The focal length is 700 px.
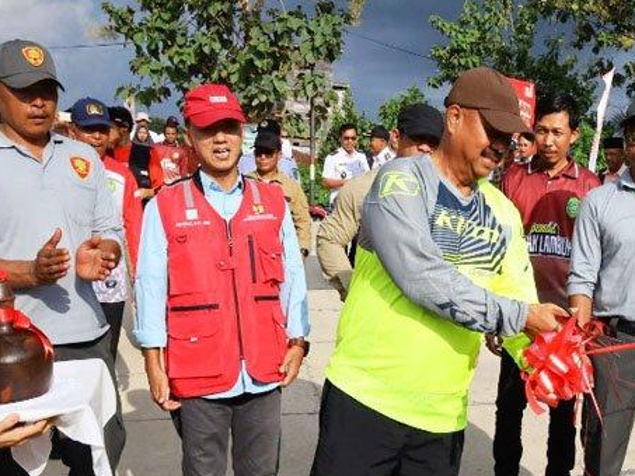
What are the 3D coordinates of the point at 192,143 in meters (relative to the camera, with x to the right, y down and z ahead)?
(-0.52, -0.39, 2.92)

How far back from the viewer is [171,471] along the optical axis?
4.16 metres

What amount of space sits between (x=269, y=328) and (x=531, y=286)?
1.06 m

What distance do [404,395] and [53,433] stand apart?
1733 millimetres

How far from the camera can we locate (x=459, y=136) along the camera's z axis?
7.15 feet

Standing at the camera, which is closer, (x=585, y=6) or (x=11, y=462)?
(x=11, y=462)

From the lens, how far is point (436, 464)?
2313 millimetres

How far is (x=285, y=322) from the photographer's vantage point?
2968 millimetres

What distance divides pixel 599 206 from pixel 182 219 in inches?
73.1

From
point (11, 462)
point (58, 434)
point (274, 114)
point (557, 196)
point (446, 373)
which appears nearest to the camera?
point (446, 373)

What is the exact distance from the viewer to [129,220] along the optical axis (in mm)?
4837

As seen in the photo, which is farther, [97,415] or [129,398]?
[129,398]

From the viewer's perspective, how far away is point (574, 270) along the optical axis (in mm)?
3184

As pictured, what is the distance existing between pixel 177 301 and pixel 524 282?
132cm

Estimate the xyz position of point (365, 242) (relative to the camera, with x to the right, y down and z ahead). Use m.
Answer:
(0.16, 0.02, 2.31)

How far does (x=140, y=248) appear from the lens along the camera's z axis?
278 centimetres

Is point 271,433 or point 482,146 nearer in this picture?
point 482,146

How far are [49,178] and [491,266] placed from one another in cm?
168

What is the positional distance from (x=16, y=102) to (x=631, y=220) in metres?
2.58

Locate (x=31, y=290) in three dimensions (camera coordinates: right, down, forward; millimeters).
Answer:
(-1074, 198, 2652)

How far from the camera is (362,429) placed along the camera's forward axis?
7.35 ft

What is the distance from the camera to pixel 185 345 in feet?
8.94

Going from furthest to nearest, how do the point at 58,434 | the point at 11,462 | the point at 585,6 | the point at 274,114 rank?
the point at 585,6 > the point at 274,114 > the point at 58,434 > the point at 11,462
